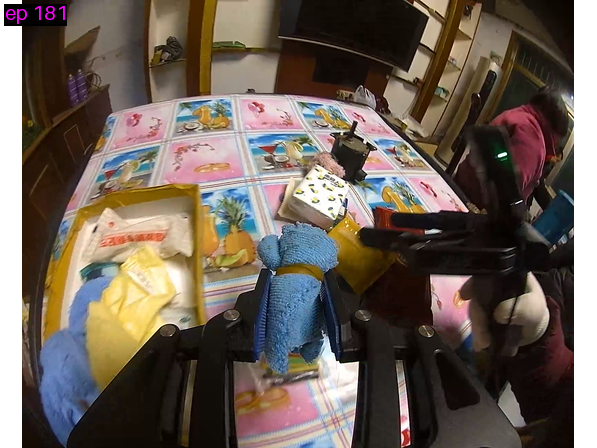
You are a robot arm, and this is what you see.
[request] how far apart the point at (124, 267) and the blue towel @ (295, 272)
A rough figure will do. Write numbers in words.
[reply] sixteen centimetres
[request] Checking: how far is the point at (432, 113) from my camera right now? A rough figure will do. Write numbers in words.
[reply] one hundred eighty-seven centimetres
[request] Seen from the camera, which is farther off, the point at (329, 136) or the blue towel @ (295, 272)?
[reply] the point at (329, 136)
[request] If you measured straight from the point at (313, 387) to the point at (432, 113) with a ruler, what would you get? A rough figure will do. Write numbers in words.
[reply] two hundred seventy-seven centimetres
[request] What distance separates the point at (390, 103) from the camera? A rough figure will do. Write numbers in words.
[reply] one hundred seventy-five centimetres
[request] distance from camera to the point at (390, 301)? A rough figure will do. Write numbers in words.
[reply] nineteen centimetres
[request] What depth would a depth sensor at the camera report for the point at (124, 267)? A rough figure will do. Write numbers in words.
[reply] fourteen centimetres
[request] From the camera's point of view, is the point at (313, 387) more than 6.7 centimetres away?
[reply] yep
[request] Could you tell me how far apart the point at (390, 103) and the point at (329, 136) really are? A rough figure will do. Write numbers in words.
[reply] one hundred ninety-three centimetres
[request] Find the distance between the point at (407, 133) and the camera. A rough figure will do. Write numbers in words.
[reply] one hundred sixty-three centimetres
